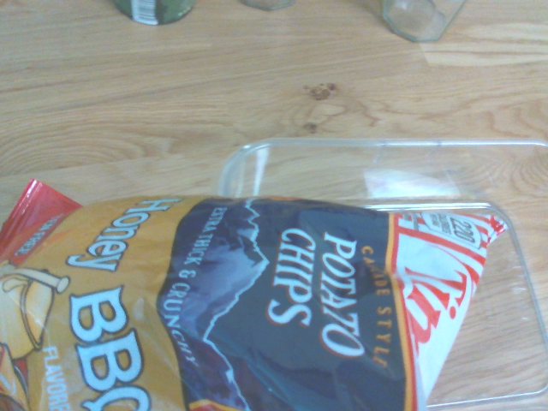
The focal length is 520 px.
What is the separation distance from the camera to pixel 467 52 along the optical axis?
50.8 centimetres

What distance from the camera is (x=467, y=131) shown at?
46.4 centimetres

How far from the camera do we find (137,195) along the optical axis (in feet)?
1.25

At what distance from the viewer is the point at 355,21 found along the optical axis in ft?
1.63

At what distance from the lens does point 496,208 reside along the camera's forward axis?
17.04 inches

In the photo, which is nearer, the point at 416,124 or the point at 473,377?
the point at 473,377

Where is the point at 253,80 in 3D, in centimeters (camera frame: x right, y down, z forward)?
(-1.8, -10.3, 44.4)

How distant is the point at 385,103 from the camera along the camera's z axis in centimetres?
46.0

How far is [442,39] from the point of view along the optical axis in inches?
20.04

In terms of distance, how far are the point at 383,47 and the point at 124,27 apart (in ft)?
0.77

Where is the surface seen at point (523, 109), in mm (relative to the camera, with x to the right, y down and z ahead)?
(232, -86, 490)

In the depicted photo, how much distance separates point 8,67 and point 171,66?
0.12 m

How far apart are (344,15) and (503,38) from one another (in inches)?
6.57

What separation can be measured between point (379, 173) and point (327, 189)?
0.161ft

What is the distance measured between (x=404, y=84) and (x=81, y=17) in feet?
0.94

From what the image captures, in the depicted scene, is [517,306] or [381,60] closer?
[517,306]

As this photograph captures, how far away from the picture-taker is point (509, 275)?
408 millimetres

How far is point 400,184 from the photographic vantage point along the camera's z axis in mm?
426

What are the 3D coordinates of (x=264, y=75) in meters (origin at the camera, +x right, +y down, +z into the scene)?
(-0.009, -0.108, 0.448)

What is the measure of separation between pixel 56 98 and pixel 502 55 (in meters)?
0.41
